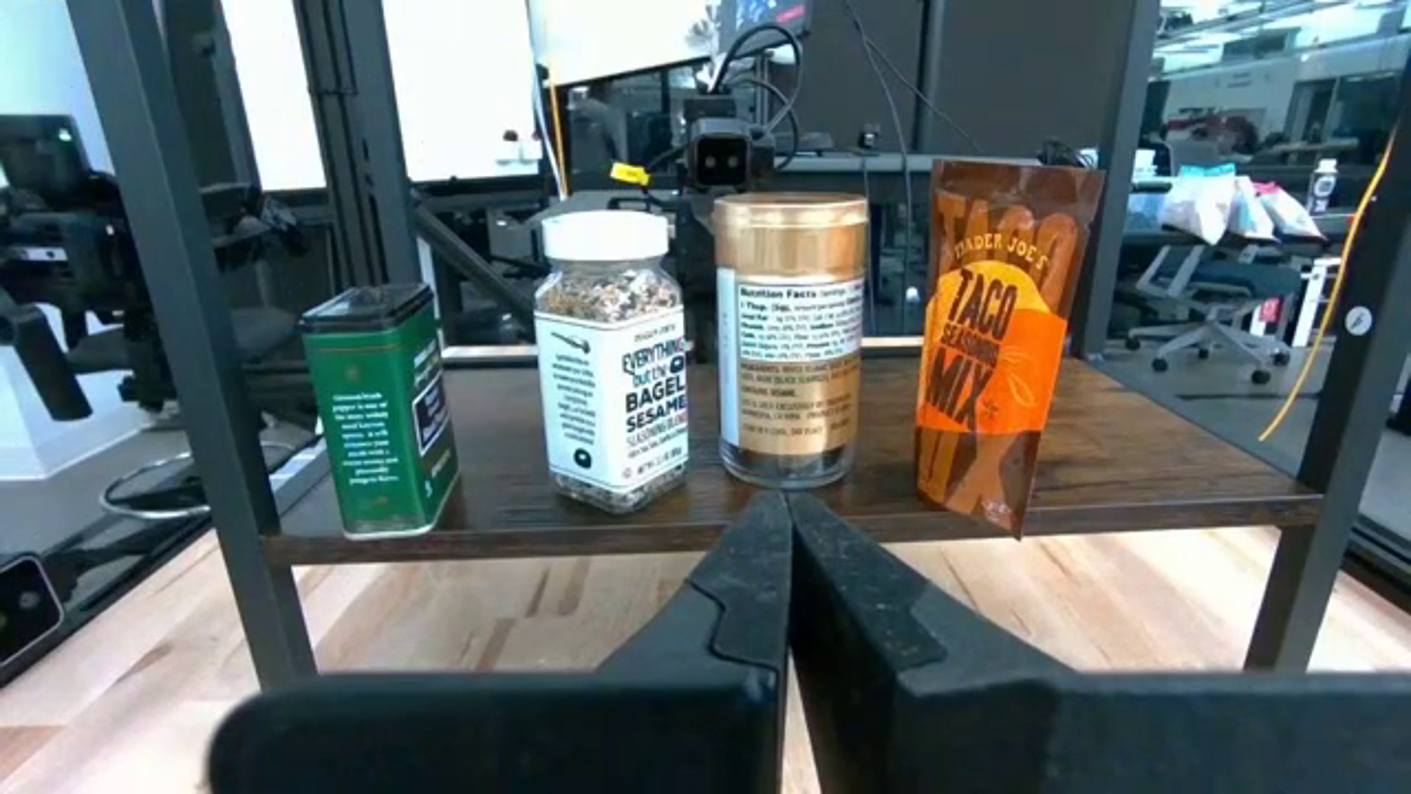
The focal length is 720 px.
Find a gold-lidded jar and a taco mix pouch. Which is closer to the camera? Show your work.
Gold-lidded jar: at (790, 234), depth ≈ 26.0 cm
Taco mix pouch: at (1010, 210), depth ≈ 23.3 cm
Depths: 23.3 < 26.0
Answer: taco mix pouch
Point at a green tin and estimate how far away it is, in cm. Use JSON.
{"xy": [369, 331], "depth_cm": 24.7}
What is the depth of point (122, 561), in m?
0.454
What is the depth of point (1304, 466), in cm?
28.7
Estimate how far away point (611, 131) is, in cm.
319.1
